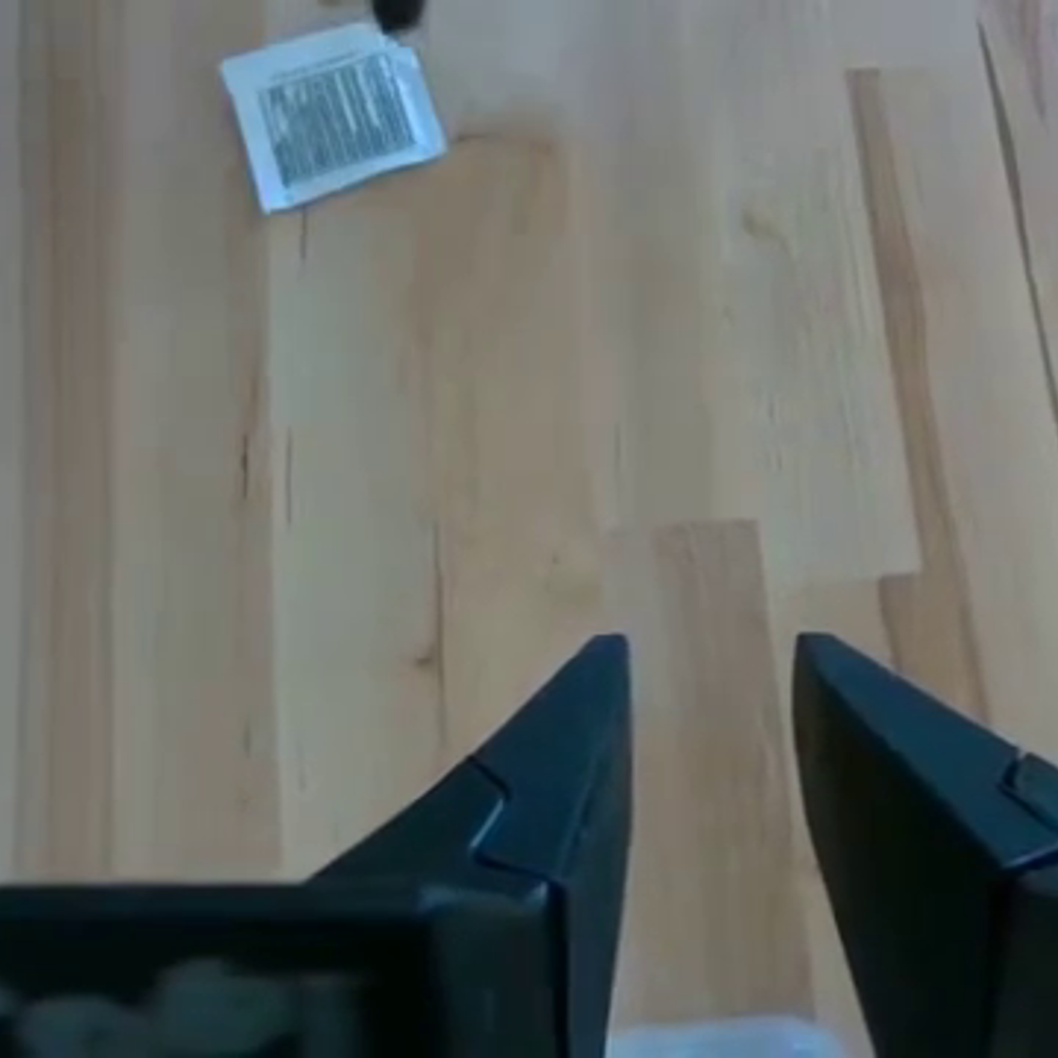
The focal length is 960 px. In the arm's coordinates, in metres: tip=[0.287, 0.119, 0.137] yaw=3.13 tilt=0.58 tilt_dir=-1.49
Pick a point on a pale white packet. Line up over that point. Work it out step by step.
Pale white packet: at (330, 92)
Where the gripper would land: (719, 714)
Gap right in the picture ≈ -0.115 m
Gap up in the picture ≈ 0.186 m
Picture right, in the arm's axes = (cos(yaw), sin(yaw)) = (cos(3.13), sin(3.13)) = (-1.000, 0.012)
Picture up, in the arm's axes = (-sin(yaw), cos(yaw)) = (-0.012, -1.000)
Move = gap right · picture right + gap up · picture up = -0.115 · (-1.000, 0.012) + 0.186 · (-0.012, -1.000) = (0.113, -0.187) m
Goal = tip + move = (0.287, 0.119) + (0.113, -0.187) = (0.400, -0.068) m
Distance to move = √(0.113² + (-0.187)²) = 0.218 m
Lined up to begin with (within 0.02 m)? 0.218 ≥ 0.02, so no
